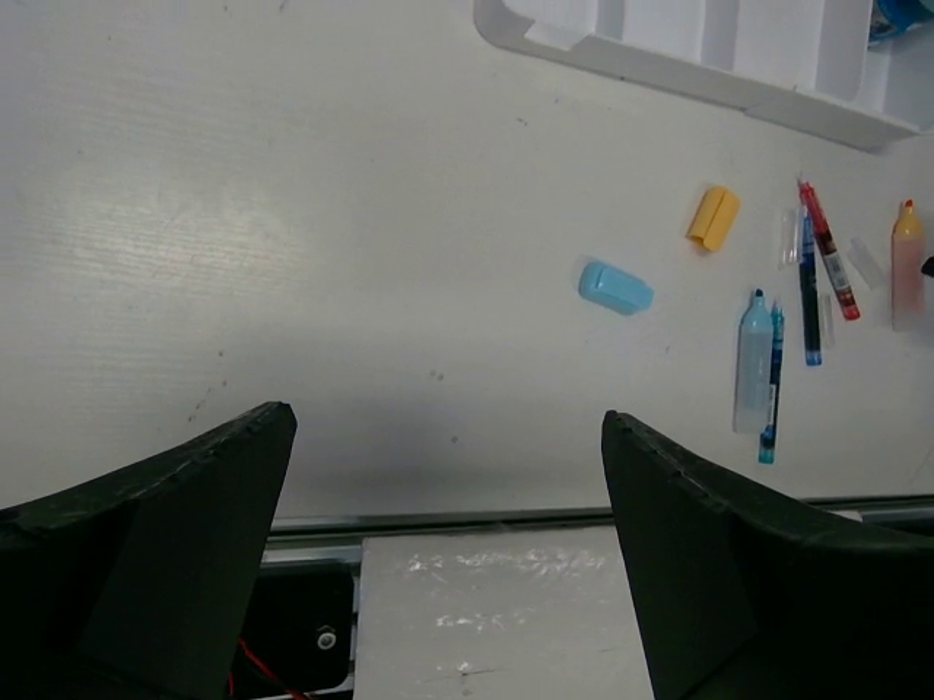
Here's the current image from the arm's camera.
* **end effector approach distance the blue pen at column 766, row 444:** 13.8 cm.
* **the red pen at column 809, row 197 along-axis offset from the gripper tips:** 27.3 cm.
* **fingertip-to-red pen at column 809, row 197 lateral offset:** Right: 25.4 cm.
